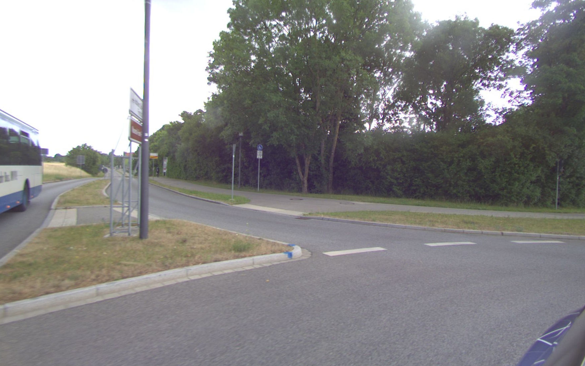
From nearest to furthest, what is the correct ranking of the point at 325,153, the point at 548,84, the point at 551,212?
the point at 551,212, the point at 548,84, the point at 325,153

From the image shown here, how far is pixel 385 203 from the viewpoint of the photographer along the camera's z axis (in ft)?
56.1

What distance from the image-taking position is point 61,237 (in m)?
6.25

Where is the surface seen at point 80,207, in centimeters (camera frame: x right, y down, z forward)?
(-736, 80, 1125)

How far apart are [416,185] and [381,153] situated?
9.30 feet

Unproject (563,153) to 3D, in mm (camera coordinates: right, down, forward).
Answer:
(14145, -1498, 17690)

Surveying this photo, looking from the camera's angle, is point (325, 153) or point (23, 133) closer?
point (23, 133)

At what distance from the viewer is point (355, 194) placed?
2144cm

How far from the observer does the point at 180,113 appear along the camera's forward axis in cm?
5151

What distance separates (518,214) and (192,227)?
44.6 ft

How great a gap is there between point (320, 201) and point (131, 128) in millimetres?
11538

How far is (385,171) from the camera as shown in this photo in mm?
20934

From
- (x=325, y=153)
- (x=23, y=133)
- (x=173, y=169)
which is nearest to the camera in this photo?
(x=23, y=133)

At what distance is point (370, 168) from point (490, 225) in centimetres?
1250

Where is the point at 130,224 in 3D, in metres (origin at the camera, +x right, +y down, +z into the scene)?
(-3.47, 0.84, 6.98)

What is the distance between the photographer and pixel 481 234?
9.48m

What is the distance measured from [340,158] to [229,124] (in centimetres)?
867

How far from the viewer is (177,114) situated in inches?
2023

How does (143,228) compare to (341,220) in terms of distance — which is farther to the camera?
(341,220)

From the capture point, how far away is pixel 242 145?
1082 inches

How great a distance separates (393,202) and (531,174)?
7278 millimetres

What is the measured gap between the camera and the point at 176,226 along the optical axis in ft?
25.2
